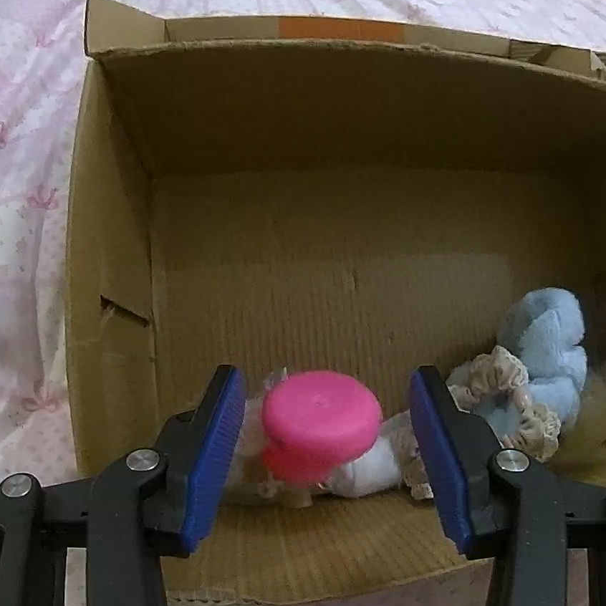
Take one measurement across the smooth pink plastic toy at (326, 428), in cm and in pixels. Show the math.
True span ≈ 4.2 cm
Endpoints: (263, 428), (379, 428)
Apparent span = 379 − 263 = 116 px
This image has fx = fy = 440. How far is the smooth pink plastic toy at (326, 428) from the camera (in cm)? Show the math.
Distance = focal length × true span ÷ apparent span = 440 × 4.2 ÷ 116 = 15.9 cm
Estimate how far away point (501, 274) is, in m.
0.25
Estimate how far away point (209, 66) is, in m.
0.15
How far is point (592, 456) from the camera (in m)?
0.18
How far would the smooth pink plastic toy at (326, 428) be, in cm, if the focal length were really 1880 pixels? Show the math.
Distance = focal length × true span ÷ apparent span = 1880 × 4.2 ÷ 116 = 68.1 cm
